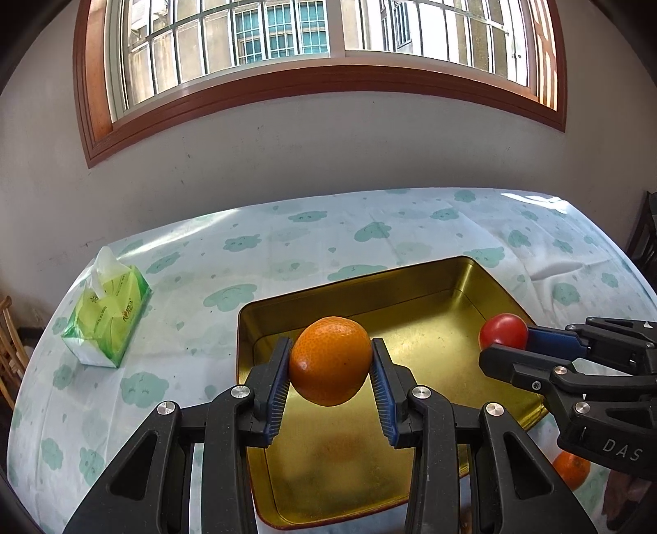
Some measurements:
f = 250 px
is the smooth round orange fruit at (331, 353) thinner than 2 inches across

yes

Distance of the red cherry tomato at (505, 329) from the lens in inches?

approx. 4.4 inches

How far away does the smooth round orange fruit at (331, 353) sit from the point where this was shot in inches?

approx. 3.8 inches

